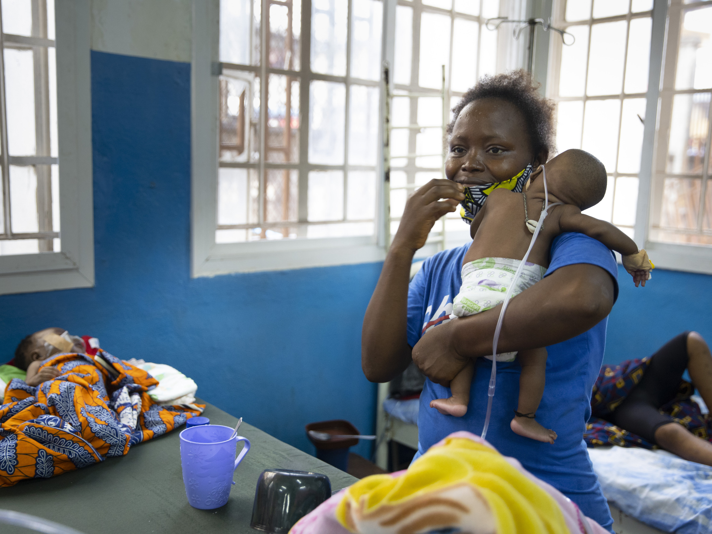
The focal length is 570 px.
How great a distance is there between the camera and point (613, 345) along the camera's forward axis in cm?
345

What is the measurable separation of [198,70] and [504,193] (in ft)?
5.34

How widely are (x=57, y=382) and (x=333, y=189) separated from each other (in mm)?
1823

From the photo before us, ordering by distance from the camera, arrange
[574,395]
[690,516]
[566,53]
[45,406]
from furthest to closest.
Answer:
[566,53], [690,516], [45,406], [574,395]

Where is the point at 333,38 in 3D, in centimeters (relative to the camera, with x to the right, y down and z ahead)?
(-11, -115, 287)

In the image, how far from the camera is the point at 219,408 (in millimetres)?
2462

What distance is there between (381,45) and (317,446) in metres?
2.09

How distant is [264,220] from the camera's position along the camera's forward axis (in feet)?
9.06

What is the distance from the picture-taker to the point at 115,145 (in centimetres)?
217

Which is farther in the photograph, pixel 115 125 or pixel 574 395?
pixel 115 125

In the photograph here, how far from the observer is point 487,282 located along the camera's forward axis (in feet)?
3.69

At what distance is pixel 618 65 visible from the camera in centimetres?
353

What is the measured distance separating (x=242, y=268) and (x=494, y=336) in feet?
5.75

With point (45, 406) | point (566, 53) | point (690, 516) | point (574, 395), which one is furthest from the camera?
point (566, 53)

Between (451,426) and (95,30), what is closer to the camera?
(451,426)

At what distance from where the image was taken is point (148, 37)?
2.20m

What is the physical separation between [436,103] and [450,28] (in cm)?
46

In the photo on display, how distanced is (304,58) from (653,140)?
2.04 meters

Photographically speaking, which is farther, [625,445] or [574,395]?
[625,445]

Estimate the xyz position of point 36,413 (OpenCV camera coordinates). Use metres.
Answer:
(-0.80, 0.37, 1.42)

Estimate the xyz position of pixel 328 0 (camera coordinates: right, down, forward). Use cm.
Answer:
(-14, -131, 282)

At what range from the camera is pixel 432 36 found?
11.0 feet

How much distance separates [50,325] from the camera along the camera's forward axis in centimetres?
206
